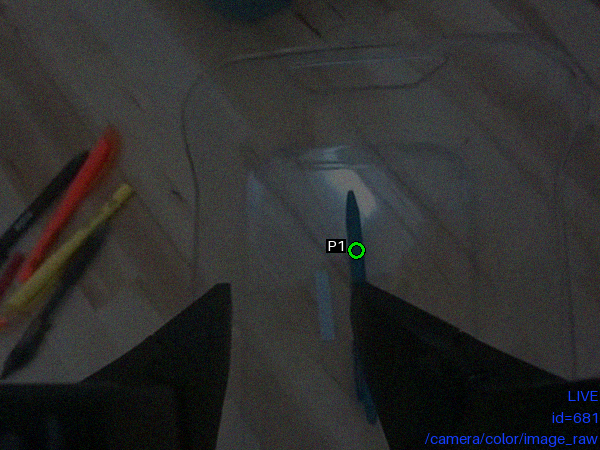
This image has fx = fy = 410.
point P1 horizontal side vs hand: right
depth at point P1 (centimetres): 27
